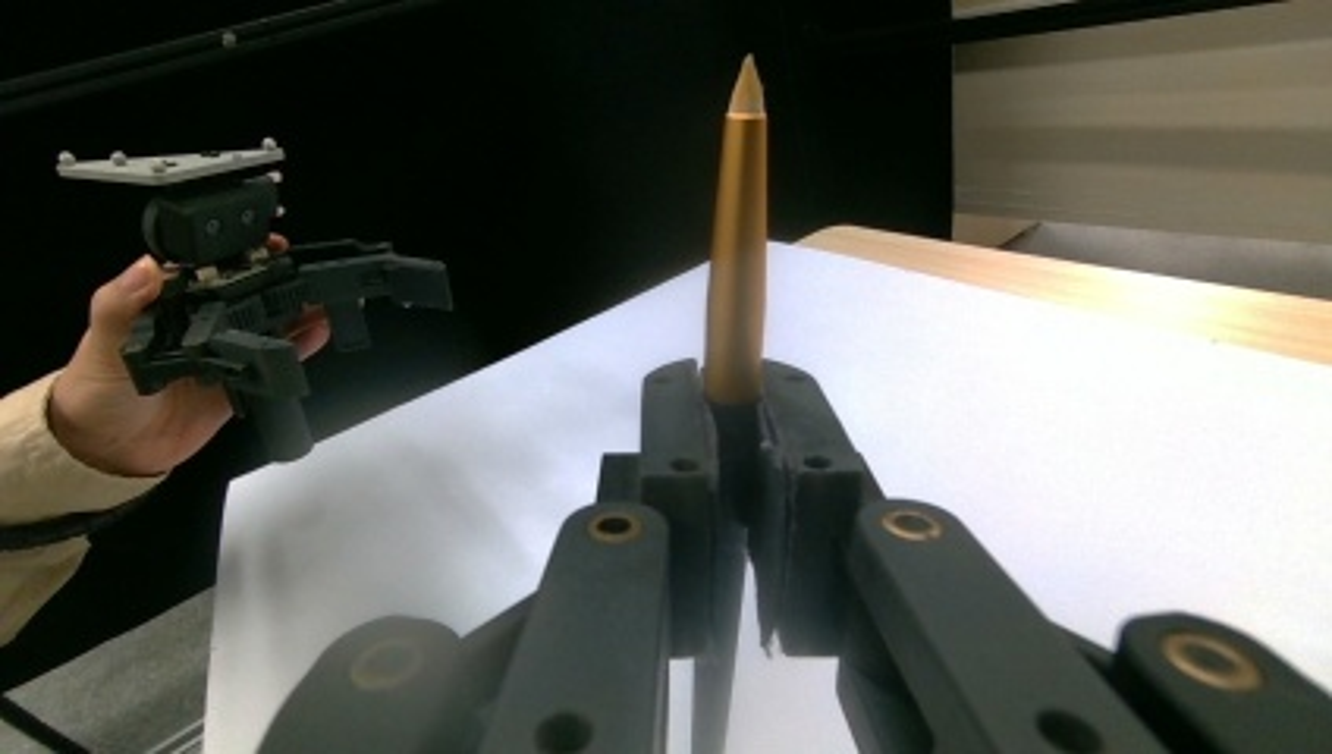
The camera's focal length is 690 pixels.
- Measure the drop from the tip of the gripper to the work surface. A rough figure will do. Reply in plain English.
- The drop is 16 centimeters.
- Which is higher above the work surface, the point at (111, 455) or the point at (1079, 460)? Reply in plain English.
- It's the point at (111, 455).
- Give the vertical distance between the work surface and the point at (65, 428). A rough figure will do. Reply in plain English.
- It's 13 centimeters up.
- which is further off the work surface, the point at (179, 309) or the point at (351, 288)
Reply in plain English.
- The point at (179, 309) is higher.
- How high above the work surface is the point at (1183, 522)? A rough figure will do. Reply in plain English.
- Its height is 0 centimeters.
